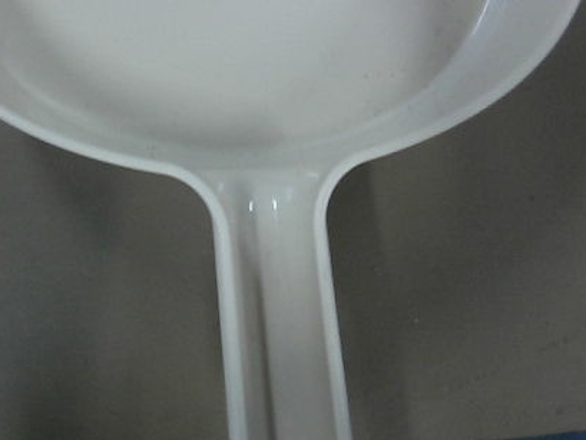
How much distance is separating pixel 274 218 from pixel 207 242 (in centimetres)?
6.9

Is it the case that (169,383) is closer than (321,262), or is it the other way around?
(321,262)

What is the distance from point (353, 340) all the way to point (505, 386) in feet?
0.192

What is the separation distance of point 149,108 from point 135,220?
0.040 m

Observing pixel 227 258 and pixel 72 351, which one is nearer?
pixel 227 258

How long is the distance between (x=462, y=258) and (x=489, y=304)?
0.064 feet

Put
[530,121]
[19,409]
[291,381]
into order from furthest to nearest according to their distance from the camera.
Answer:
[530,121] > [19,409] > [291,381]

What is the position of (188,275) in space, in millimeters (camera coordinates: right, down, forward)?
(-38, 20, 239)

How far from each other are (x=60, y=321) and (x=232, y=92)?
4.06 inches

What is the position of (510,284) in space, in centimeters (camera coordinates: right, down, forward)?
(8.0, 2.4, 25.1)

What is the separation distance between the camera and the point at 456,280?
9.81 inches

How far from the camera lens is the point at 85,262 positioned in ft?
0.770

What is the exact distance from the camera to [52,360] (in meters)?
0.232

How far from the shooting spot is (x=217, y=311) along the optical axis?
23.9 cm

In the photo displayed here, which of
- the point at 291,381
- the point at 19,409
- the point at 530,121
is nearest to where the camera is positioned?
the point at 291,381

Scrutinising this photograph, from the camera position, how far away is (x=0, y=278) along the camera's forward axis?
231 millimetres

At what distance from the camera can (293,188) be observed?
17.7cm

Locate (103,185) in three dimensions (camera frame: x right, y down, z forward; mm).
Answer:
(-68, -12, 236)

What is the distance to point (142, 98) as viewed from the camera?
0.768 feet

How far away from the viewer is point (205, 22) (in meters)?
0.237

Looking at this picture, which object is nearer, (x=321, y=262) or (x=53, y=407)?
(x=321, y=262)

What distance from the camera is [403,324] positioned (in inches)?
9.70

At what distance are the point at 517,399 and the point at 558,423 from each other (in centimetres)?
1.7
